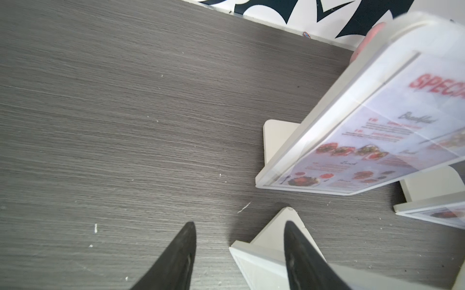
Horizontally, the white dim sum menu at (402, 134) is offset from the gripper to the right.
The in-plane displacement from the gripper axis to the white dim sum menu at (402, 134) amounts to 126 mm right and 36 mm up.
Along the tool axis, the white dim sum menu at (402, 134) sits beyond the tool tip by 49 mm.
